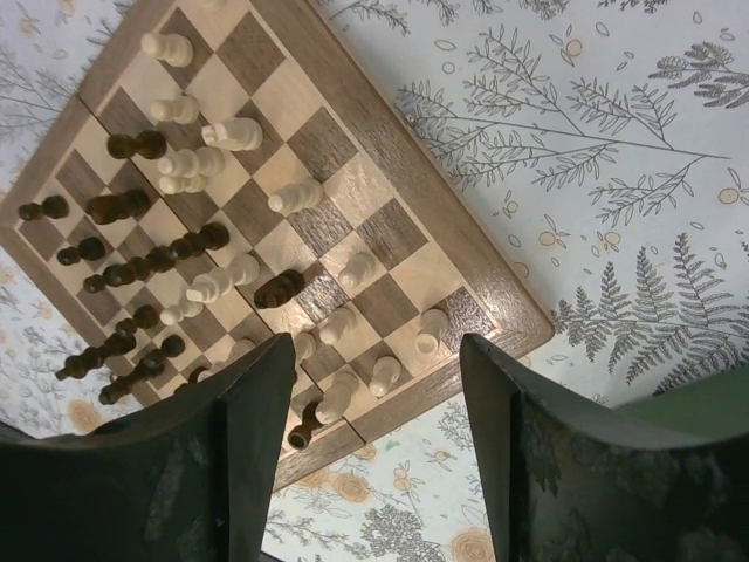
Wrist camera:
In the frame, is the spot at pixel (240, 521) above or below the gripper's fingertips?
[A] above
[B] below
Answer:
[B]
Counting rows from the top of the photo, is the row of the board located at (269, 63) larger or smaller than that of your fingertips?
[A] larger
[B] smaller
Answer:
[B]
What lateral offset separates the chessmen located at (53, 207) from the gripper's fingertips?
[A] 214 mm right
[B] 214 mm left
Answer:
[B]
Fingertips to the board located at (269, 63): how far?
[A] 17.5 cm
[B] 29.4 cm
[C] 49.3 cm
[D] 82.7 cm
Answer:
[A]
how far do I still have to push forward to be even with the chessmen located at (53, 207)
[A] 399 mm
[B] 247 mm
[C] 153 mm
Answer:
[C]
